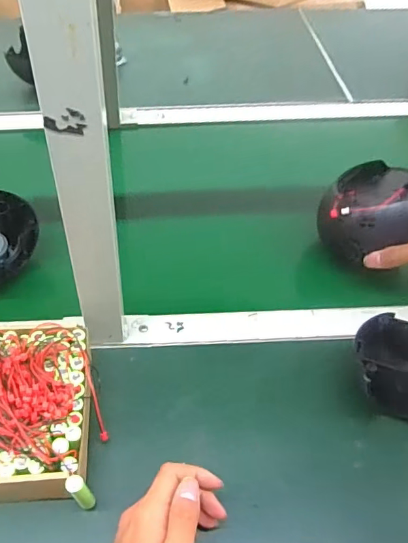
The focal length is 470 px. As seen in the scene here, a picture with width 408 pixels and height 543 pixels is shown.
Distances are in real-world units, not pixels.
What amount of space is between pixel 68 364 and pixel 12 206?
236 mm

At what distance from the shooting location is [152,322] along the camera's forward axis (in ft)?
1.753

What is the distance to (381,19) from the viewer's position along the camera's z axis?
131.4cm

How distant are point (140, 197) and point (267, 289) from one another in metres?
0.291

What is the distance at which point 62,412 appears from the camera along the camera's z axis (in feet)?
1.254

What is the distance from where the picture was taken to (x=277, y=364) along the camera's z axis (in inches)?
19.90

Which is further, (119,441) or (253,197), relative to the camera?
(253,197)

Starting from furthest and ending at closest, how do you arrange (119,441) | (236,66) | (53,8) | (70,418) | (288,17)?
(288,17) → (236,66) → (119,441) → (70,418) → (53,8)

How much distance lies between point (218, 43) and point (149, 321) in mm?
694

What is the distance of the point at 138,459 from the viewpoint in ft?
1.392

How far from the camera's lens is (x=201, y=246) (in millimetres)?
910

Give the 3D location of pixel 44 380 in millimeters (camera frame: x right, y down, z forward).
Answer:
(-140, 95, 391)

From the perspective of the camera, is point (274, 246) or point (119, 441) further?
point (274, 246)

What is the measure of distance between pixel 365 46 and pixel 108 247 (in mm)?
1121

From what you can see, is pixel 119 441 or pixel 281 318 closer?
pixel 119 441

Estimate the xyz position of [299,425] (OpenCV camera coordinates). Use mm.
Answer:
(96, 157, 469)

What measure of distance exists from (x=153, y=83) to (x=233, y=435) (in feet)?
2.265

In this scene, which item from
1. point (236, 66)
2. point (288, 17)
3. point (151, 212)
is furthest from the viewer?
point (288, 17)

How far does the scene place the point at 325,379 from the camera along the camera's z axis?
49.3 centimetres

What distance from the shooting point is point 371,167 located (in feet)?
2.088

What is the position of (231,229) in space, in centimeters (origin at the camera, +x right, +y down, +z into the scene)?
(4.6, -6.9, 91.0)

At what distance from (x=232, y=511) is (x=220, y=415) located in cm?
9.9

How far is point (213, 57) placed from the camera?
38.99 inches
